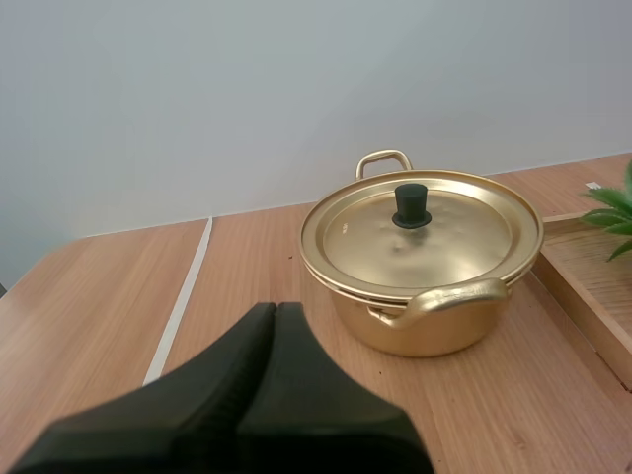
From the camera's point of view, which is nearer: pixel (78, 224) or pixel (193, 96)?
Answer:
pixel (193, 96)
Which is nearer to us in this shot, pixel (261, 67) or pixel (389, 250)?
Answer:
pixel (389, 250)
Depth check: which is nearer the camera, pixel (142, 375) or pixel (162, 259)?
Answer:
pixel (142, 375)
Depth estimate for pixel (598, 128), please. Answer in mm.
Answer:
roughly 461 millimeters
